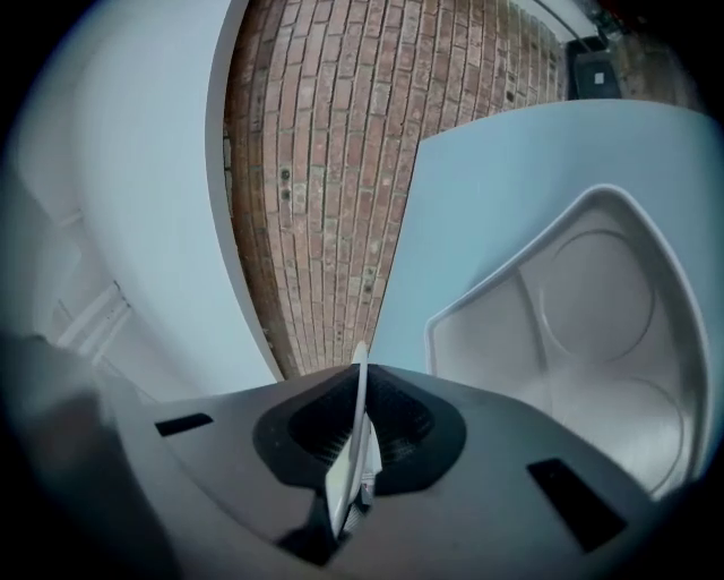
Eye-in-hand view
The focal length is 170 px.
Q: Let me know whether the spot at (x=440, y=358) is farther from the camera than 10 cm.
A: Yes
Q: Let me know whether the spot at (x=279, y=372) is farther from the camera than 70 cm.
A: Yes
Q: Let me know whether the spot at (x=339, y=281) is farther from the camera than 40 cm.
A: Yes
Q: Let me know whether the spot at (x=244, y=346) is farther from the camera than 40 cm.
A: Yes
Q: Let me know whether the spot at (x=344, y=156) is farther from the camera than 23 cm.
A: Yes
